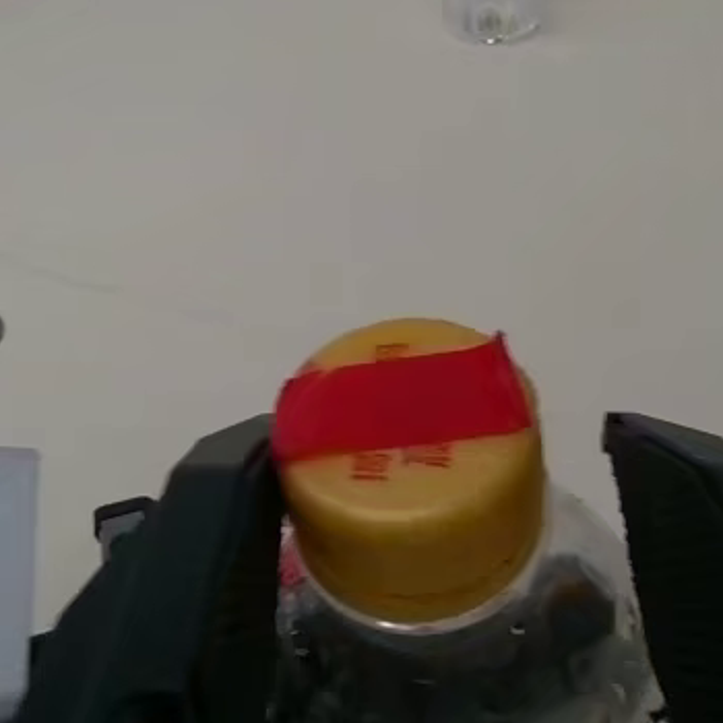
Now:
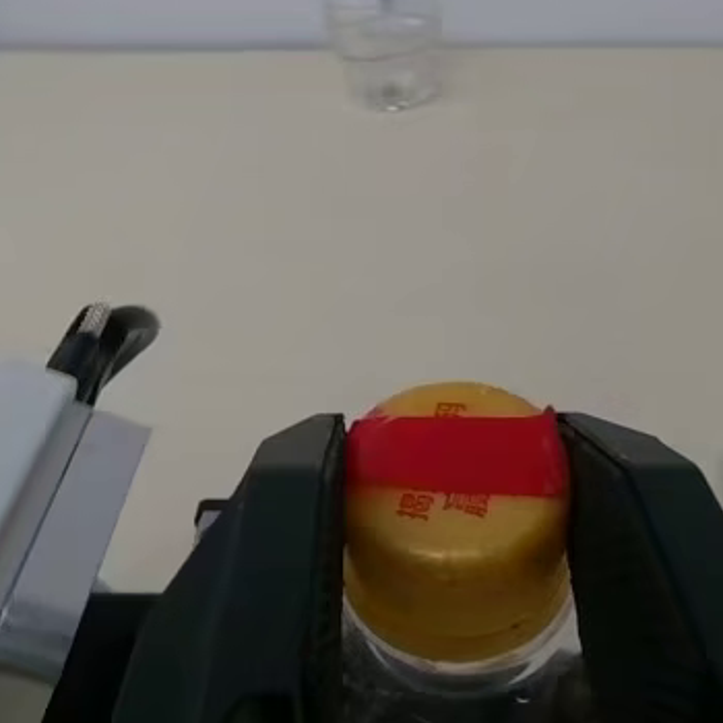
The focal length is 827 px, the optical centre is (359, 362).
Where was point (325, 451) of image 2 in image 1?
on the gripper
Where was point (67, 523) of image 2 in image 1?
moved
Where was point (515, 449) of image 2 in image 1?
on the gripper
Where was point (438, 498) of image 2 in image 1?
moved
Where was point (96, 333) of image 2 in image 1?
moved
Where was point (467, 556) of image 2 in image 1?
moved
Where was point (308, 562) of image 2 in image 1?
on the gripper
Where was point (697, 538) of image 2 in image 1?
on the gripper
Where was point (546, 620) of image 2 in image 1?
on the gripper
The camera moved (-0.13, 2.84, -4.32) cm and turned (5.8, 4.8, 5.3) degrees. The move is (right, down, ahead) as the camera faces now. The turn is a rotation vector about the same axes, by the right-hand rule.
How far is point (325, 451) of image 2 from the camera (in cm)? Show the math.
In image 1: it moves with the camera, so can't triangulate
Depth by eye ≈ 8.6 cm
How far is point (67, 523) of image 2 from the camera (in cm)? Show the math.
In image 1: it moved, so can't triangulate
Depth by eye ≈ 11.0 cm
